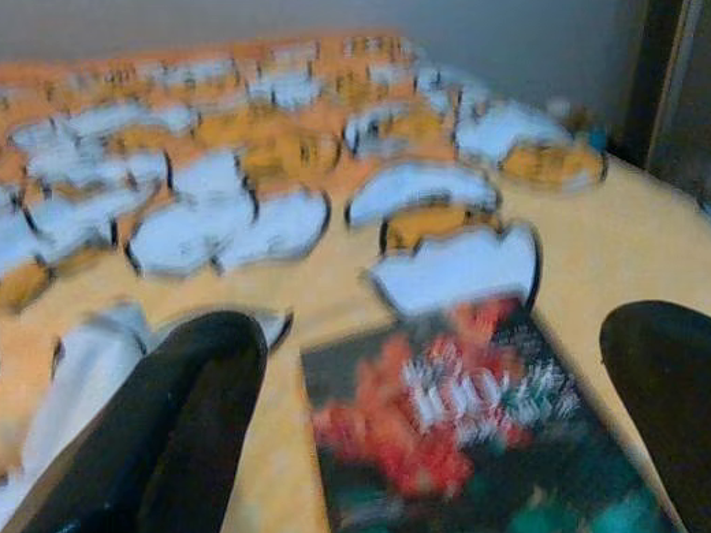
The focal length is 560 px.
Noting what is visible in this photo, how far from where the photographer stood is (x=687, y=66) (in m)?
1.16

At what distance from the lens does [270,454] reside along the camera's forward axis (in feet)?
0.89

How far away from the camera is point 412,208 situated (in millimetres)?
473

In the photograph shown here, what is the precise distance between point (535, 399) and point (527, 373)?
0.056ft

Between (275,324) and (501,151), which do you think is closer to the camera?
(275,324)

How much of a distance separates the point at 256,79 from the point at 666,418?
2.981 feet

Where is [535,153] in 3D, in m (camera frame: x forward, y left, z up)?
(0.559, -0.183, 0.115)

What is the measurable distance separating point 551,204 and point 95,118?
2.195 ft

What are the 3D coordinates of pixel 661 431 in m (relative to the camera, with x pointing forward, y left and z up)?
(0.084, -0.048, -0.026)

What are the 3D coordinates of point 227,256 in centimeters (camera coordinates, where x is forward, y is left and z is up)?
(44.6, 10.0, 0.8)

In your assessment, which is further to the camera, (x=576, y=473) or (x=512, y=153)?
(x=512, y=153)

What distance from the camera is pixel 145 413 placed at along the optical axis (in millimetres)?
68

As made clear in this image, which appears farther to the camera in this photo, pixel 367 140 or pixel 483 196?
pixel 367 140

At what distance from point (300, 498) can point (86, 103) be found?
0.82m

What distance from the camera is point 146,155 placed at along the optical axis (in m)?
0.67

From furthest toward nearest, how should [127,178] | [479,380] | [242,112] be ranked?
[242,112]
[127,178]
[479,380]

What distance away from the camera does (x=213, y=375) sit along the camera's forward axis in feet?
0.26

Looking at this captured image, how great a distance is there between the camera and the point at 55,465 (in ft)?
0.21

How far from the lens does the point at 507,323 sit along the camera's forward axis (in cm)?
31.4

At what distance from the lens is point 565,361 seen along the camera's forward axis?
28.6cm

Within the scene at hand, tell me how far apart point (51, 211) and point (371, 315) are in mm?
372

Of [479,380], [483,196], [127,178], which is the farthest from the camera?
[127,178]

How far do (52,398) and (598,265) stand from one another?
0.33 meters
